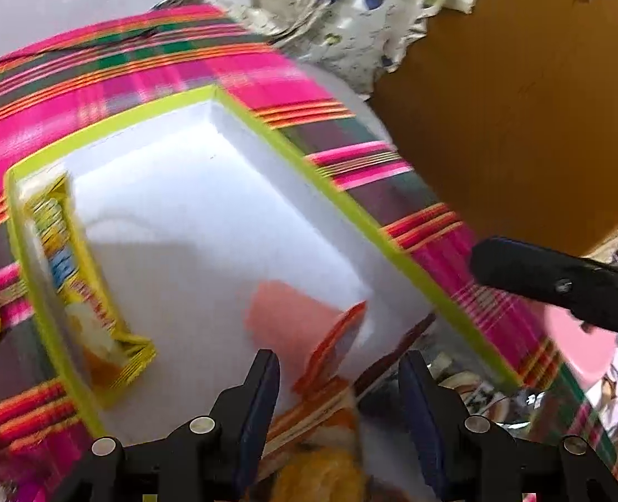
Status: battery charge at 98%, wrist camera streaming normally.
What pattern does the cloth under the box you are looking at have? The cloth has a plaid pattern with pink, green, red and orange stripes.
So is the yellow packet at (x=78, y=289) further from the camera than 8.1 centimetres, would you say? yep
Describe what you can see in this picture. A white box with a yellow-green rim sits on a brightly coloured plaid cloth, holding a yellow packet, a pink cup-like object and some other wrapped items, with black gripper fingers reaching in from the bottom edge.
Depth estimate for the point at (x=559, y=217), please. 66.0 centimetres.
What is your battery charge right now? 98%
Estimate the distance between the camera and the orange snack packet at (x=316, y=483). Around 8.4 centimetres.
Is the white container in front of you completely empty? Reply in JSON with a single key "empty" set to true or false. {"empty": false}
